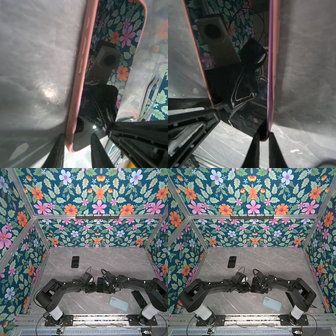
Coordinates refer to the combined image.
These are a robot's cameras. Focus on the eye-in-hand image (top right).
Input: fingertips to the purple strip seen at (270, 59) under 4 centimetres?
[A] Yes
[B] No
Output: B
